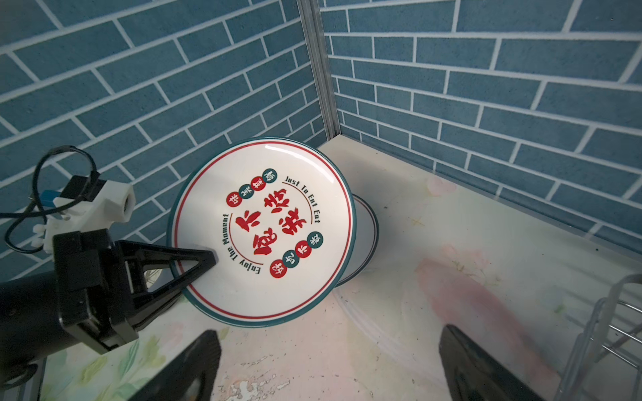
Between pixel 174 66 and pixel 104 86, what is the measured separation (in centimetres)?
10.5

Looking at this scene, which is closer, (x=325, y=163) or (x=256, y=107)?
(x=325, y=163)

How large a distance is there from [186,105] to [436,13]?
44.9cm

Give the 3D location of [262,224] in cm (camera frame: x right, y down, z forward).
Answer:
(-7.1, 1.5, 25.2)

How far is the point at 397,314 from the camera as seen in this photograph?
0.30 metres

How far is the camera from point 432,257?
345mm

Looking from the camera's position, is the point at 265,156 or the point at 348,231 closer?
the point at 348,231

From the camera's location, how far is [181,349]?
0.33m

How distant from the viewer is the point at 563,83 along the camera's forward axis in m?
0.27

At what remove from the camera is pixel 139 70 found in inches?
14.63

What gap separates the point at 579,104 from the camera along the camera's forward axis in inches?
10.60

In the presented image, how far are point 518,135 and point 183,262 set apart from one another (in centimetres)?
46.2

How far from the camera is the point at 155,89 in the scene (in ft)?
1.29

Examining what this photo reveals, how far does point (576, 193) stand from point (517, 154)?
88 mm

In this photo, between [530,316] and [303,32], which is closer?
[530,316]

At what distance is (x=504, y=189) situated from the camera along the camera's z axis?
397 millimetres

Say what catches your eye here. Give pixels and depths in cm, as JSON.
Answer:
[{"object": "worktop", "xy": [487, 277], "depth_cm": 31.0}, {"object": "plate", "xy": [260, 232], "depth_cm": 24.9}]

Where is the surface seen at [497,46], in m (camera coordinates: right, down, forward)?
(0.224, -0.203, 0.297)
